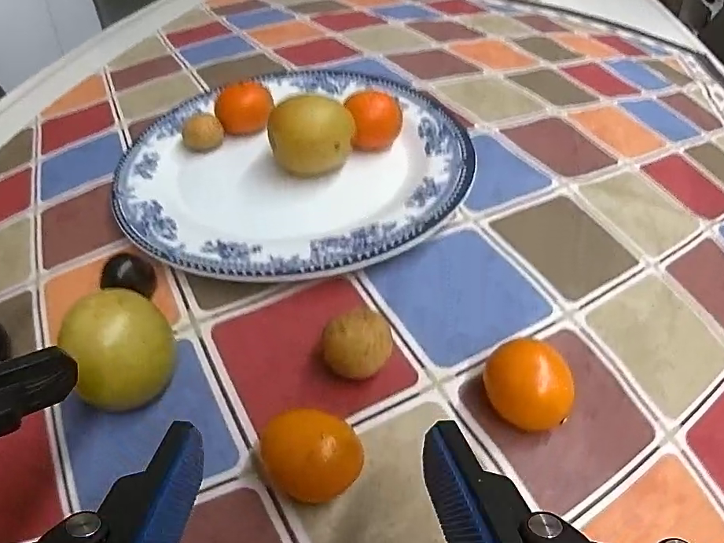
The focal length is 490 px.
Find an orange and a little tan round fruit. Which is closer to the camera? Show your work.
Orange: at (307, 449), depth ~ 14.8 cm
Little tan round fruit: at (355, 346), depth ~ 17.7 cm
Depths: 14.8 < 17.7
Closer to the camera: orange
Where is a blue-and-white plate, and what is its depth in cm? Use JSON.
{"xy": [220, 211], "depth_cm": 26.0}
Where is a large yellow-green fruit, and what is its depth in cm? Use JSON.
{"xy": [119, 339], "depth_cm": 16.6}
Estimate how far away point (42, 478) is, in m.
0.17
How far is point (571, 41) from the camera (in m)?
0.44
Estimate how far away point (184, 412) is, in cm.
18.6
